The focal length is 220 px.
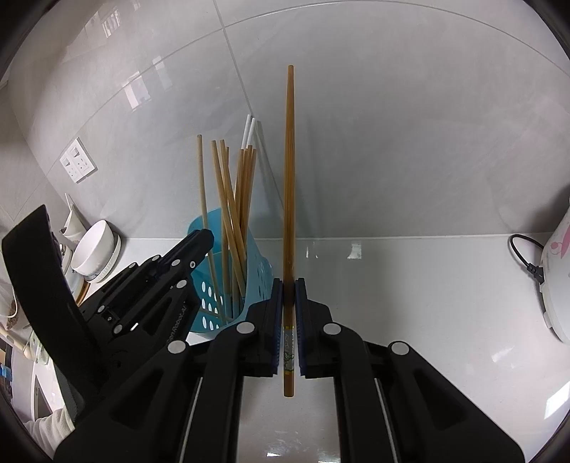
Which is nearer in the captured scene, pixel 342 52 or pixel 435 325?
pixel 342 52

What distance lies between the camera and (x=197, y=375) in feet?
0.200

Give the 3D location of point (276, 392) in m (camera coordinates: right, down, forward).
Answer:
(-0.017, 0.199, 0.222)

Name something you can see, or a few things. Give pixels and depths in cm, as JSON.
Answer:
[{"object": "darker chopstick", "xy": [289, 178], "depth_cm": 12.8}]

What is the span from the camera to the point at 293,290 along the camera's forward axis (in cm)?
12.0

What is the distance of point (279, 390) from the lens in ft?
0.732

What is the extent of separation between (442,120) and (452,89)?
0.131ft

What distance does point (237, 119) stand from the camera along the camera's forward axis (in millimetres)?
222

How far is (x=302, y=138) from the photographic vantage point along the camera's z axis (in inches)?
9.05

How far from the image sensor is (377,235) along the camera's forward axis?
1.088 feet

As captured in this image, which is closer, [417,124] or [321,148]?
[417,124]

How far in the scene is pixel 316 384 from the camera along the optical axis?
22.0 centimetres

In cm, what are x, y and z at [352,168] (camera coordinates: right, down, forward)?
(7.5, -7.7, 24.9)

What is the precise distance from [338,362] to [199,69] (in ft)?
0.893

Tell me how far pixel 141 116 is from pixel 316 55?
241 mm

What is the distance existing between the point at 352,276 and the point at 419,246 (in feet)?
0.402

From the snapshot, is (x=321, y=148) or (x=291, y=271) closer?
(x=291, y=271)

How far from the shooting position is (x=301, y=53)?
0.155 metres
